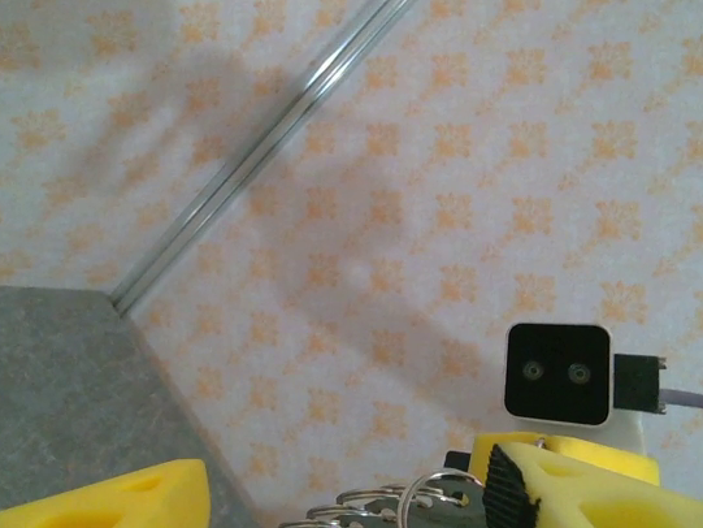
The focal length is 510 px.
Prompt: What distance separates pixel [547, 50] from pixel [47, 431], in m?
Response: My estimate is 0.725 metres.

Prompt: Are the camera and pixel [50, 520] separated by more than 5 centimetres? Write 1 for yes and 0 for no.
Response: 1

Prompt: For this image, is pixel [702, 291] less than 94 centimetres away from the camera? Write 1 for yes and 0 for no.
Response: 1

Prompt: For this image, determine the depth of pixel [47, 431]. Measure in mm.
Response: Roughly 526 millimetres.

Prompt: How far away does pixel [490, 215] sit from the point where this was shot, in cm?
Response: Estimated at 64.6 centimetres.

